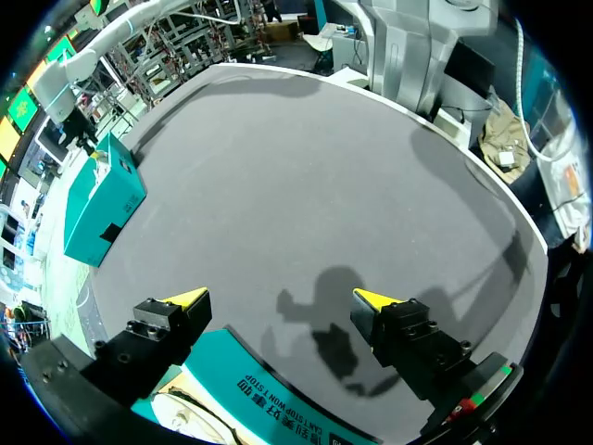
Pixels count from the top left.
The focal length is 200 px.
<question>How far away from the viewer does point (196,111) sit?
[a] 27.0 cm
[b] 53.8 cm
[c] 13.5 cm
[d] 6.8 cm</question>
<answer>b</answer>
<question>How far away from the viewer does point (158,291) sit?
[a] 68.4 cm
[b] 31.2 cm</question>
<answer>b</answer>
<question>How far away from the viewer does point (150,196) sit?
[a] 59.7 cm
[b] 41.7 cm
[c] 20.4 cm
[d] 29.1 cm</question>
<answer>b</answer>
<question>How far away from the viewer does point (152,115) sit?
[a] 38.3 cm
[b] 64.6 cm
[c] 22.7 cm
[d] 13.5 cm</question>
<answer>b</answer>
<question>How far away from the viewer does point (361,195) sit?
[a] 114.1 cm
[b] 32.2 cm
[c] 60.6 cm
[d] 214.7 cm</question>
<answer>b</answer>
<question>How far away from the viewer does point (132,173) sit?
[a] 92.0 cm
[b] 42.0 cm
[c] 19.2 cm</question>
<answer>b</answer>
